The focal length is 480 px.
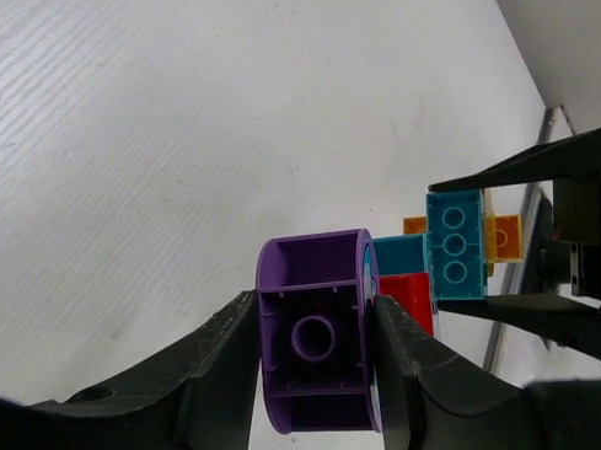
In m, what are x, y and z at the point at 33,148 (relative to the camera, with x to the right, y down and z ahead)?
(-0.130, -0.037, 0.245)

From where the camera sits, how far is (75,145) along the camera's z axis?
10.15 inches

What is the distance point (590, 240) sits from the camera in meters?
0.25

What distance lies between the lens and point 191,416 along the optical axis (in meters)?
0.07

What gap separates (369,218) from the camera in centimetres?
41.4

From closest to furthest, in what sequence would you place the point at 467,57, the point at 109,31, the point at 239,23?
the point at 109,31, the point at 239,23, the point at 467,57

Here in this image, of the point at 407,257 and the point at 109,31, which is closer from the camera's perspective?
the point at 407,257

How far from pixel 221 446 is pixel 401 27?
47.9cm

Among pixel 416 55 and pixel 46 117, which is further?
pixel 416 55

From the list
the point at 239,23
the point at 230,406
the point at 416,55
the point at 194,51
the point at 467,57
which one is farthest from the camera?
the point at 467,57

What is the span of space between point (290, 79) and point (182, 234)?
0.15 metres

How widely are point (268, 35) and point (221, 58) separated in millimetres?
51

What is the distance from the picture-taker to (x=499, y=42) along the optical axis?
0.66 metres

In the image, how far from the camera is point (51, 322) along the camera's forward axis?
0.780ft

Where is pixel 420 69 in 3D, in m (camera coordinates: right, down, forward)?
(0.127, -0.162, 0.504)

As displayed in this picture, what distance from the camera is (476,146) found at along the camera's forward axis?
22.53 inches

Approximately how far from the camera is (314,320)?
5.32 inches

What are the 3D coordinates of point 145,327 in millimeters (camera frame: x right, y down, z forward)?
(-85, 57, 269)

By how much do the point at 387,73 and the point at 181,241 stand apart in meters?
0.28

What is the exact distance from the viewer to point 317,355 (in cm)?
13.5

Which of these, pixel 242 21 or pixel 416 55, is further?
pixel 416 55

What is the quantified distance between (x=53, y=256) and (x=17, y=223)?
22 millimetres

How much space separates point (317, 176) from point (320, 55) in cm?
10.2
